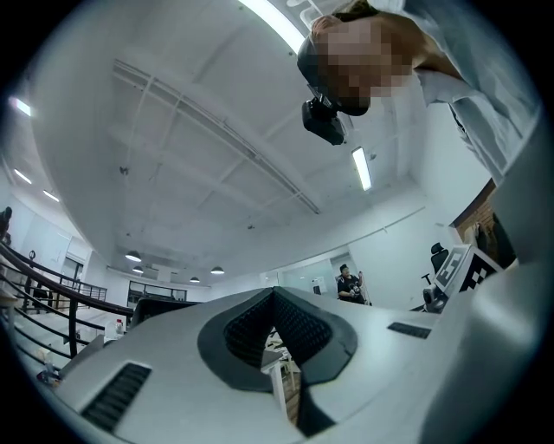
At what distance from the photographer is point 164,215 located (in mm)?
3235

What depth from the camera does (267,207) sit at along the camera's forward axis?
371.9cm

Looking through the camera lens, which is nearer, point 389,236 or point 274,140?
point 274,140

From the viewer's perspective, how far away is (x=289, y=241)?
13.603 ft

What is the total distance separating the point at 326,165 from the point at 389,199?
193.0 centimetres

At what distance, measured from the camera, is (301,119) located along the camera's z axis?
1.76 m

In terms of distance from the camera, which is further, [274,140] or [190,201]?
[190,201]

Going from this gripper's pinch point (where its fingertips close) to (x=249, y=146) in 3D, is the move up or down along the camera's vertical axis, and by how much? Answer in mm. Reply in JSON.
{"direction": "up", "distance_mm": 1268}

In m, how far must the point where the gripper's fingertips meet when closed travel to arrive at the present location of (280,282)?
5.87

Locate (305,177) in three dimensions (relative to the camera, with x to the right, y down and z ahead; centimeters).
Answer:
(64.5, -101.3, 283.8)

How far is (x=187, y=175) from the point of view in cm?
236.5

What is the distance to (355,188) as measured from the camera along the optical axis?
3241mm

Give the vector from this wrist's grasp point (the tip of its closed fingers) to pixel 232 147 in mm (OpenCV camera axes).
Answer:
(-734, -1269, 1803)

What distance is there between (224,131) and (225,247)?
4.57 m

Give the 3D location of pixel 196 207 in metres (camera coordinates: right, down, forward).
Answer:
(-2.224, -0.392, 3.256)

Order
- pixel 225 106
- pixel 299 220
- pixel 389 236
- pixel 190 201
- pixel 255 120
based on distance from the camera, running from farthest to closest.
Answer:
pixel 299 220, pixel 190 201, pixel 389 236, pixel 255 120, pixel 225 106

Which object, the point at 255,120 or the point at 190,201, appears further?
the point at 190,201

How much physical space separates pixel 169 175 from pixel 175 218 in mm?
1639

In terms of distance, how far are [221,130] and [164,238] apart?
184.43 inches

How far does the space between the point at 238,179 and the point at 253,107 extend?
4.996ft

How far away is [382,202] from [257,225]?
378.9 centimetres

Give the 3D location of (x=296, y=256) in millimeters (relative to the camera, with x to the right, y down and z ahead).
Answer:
(603, 1051, 3885)

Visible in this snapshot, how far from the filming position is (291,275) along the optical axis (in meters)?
5.40

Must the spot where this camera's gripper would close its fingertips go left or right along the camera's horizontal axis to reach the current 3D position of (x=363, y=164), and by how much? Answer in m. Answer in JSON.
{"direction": "right", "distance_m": 1.490}

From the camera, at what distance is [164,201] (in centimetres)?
282.2

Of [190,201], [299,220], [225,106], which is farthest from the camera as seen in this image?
[299,220]

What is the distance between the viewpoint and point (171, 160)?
2020 mm
